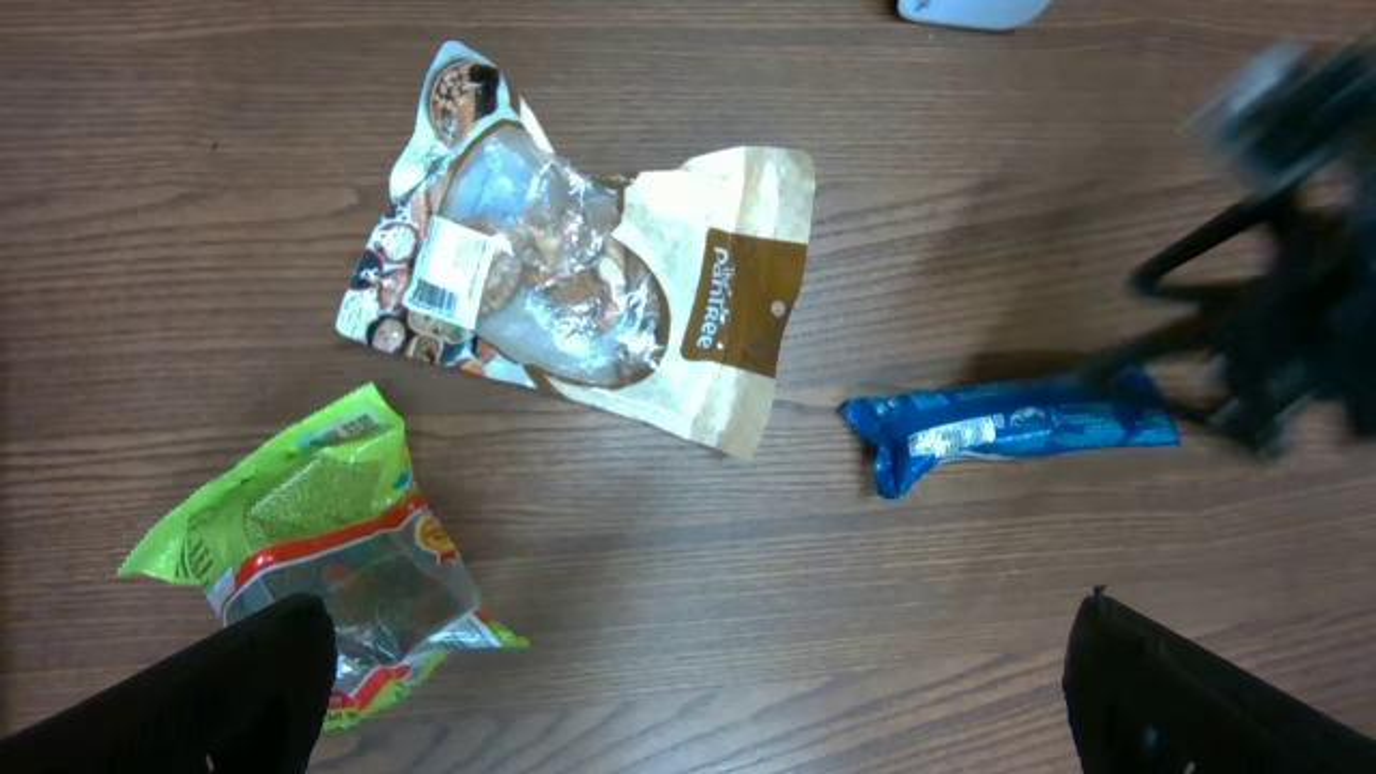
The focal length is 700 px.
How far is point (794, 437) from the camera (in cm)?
39.7
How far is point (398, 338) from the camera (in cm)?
35.6
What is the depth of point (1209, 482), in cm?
43.5
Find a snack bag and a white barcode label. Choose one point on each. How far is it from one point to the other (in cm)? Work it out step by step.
Snack bag: pixel (555, 280), depth ≈ 35.2 cm
White barcode label: pixel (461, 248), depth ≈ 34.0 cm
Offset across the image ≈ 4.6 cm
Depth offset = 35.2 − 34.0 = 1.2 cm
Distance = √(offset across the image² + depth offset²) = √(4.6² + 1.2²) = 4.8 cm
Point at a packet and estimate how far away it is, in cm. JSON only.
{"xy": [1011, 420], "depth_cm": 37.5}
